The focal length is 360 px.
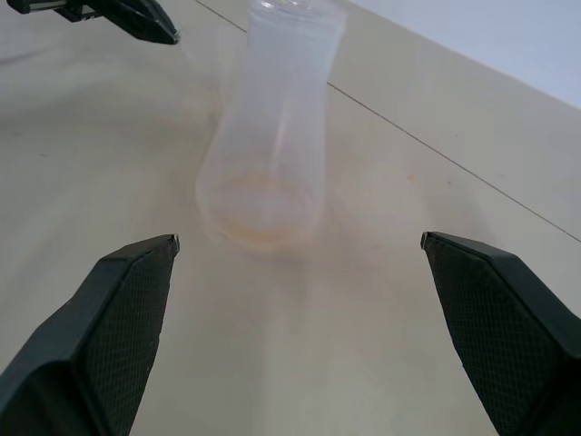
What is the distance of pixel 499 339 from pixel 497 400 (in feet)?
0.040

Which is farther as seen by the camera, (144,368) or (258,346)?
(258,346)

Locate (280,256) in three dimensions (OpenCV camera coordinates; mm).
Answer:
(-3, 24, 221)

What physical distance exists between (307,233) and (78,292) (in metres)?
0.179

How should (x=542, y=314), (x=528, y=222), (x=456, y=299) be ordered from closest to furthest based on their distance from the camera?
(x=542, y=314) → (x=456, y=299) → (x=528, y=222)

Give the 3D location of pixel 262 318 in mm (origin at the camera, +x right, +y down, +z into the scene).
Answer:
(-12, 53, 189)

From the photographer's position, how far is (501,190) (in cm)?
32.4

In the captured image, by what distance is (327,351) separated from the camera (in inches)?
7.15

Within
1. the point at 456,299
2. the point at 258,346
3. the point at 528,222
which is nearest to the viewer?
the point at 456,299

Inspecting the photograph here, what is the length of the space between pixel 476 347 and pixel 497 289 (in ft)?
0.050

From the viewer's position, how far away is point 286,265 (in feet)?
0.712

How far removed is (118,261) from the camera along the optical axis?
0.240ft

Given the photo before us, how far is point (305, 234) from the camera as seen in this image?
235mm

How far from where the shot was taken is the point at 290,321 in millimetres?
191

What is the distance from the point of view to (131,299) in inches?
2.76

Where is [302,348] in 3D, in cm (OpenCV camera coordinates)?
(0.9, 6.6, 18.1)

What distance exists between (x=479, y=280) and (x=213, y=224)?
0.563 ft

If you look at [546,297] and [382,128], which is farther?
[382,128]

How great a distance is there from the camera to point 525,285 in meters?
0.066

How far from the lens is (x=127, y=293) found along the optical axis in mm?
69

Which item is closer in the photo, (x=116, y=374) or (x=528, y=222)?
(x=116, y=374)

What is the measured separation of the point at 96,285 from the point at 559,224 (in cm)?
35.8
